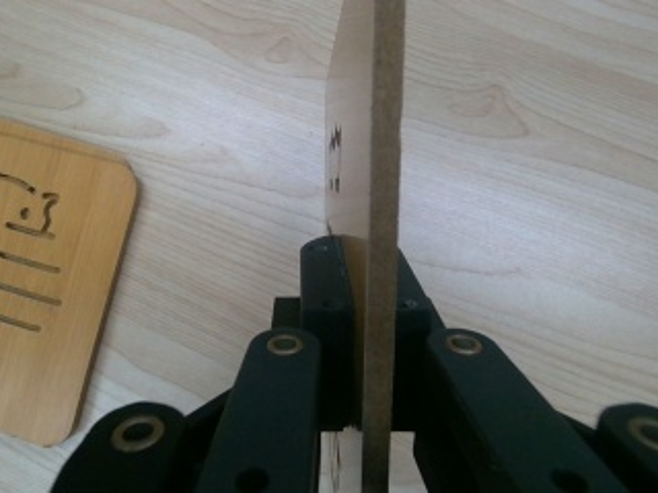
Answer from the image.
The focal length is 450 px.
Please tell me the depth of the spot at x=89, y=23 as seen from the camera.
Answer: 22.9 cm
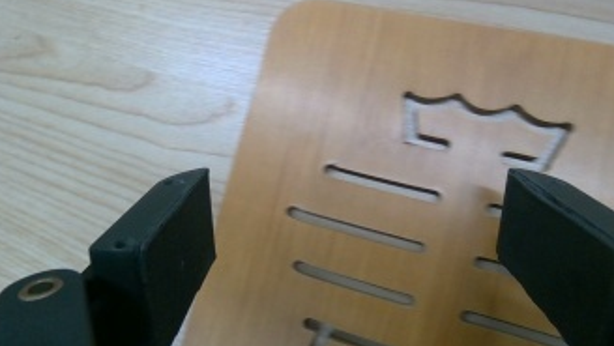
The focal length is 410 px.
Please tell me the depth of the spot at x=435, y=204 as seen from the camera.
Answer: 11.6 cm
